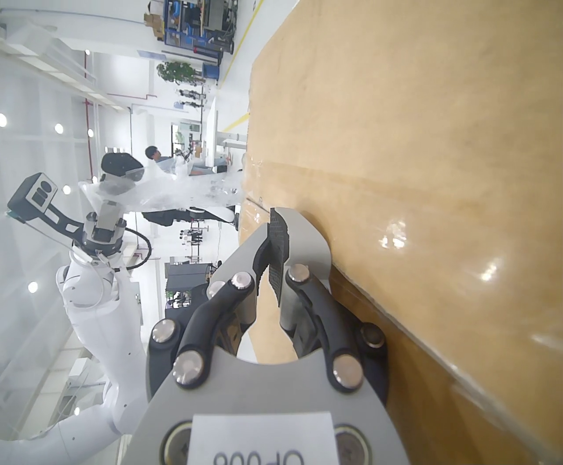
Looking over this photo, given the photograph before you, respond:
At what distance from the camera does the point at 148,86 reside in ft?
18.62

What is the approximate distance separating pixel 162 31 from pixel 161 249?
5.09m

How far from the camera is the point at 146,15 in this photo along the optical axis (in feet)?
11.88

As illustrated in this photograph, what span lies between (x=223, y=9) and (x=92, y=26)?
8.296 ft

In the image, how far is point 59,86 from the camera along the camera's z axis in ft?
14.59

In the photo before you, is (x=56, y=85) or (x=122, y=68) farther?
(x=122, y=68)

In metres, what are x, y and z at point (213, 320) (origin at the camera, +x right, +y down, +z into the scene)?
(-0.019, 0.030, 0.066)

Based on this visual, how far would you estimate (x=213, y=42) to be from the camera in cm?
413.2

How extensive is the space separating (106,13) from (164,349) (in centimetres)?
617.7

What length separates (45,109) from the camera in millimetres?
4110

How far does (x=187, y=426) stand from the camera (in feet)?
0.15

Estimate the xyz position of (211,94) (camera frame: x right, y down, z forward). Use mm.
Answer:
(-1729, -3688, 5814)

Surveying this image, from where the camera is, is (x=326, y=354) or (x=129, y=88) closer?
(x=326, y=354)

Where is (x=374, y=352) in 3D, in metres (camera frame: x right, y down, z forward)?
(0.032, 0.040, 0.063)

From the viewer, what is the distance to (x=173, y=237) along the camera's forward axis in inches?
232.81

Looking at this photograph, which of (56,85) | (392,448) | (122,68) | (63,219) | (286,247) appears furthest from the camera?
(122,68)

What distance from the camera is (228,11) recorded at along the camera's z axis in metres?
3.85

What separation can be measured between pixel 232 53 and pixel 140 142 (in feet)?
13.32

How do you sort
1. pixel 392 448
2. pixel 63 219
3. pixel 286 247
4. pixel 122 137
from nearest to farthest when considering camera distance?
pixel 392 448 < pixel 286 247 < pixel 63 219 < pixel 122 137

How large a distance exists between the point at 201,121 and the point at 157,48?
2287 mm

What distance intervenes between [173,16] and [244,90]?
2.48 m

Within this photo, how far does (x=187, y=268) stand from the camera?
5.24 m

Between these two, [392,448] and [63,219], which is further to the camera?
[63,219]
